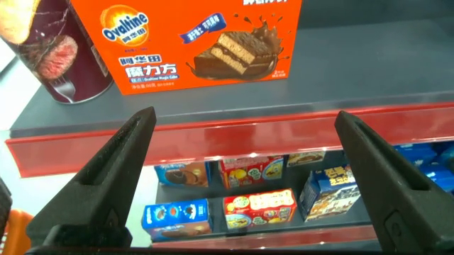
<question>Estimate depth: the orange box at (x=175, y=44). In cm, please. A rough figure will do. Leave out the unit.</question>
<answer>20</answer>
<question>Estimate the actual length of the red pack at (x=267, y=207). In cm, please. A rough figure will do. Leave out the unit.</question>
<answer>14</answer>
<question>Depth to the red shelf lip at (x=52, y=154), please. In cm, please. A rough figure will do. Leave out the unit.</question>
<answer>21</answer>
